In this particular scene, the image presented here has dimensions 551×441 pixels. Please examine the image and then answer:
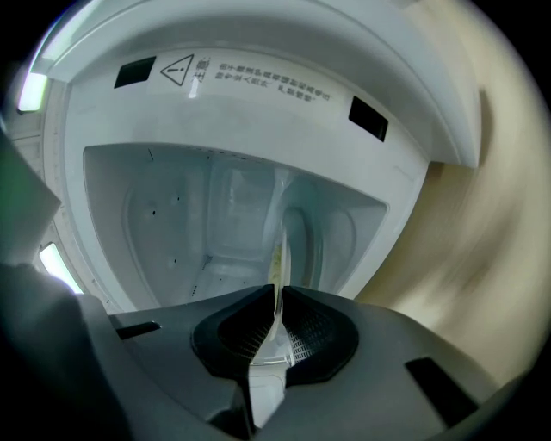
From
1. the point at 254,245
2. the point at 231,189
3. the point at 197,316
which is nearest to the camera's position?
the point at 197,316

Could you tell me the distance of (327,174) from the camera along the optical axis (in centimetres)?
7.5

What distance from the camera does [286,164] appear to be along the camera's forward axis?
0.065 m

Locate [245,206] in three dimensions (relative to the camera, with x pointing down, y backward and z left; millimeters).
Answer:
(-34, -324, 79)

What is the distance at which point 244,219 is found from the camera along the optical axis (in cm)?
33.8

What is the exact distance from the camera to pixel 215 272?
0.324 metres

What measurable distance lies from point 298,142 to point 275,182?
0.827ft

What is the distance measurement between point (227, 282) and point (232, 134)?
0.355 meters

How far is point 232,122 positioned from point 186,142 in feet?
0.086

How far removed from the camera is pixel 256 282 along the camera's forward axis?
336 mm

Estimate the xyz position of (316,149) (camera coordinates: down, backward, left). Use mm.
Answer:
(-38, -63, -21)

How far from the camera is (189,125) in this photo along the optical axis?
0.050 m

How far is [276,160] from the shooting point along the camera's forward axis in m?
0.064

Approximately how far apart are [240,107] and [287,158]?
0.034 meters

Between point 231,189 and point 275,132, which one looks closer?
point 275,132

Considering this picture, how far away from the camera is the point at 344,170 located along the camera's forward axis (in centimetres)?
7.0

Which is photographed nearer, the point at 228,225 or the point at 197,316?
the point at 197,316
